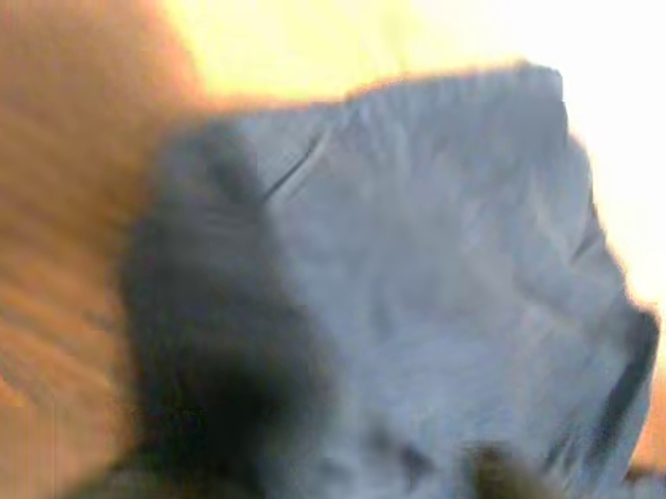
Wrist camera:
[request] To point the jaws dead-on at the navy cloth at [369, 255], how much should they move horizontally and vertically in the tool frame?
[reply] right: 3.0 cm, then down: 2.9 cm
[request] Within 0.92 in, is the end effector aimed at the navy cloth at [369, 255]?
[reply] no
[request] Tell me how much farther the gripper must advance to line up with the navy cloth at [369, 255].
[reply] 17.4 cm
